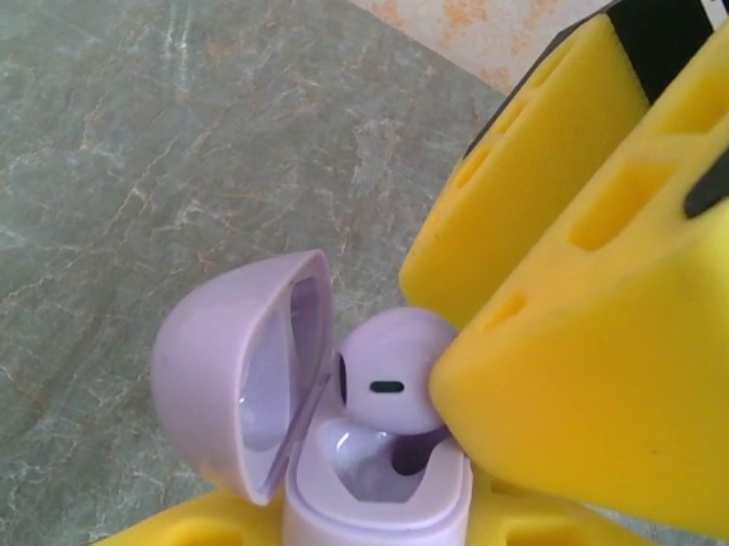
| point (191, 0) range from camera (cm) | 50.2 |
| farther from camera (point (509, 234) vs the lavender charging case at (372, 525)) | point (509, 234) |
| point (262, 276) distance to camera (cm) | 7.6 |
| point (286, 449) compared to point (449, 216), nearer | point (286, 449) |
| point (370, 353) distance from lens (cm) | 7.1 |
| point (41, 511) camera range (cm) | 21.6 |
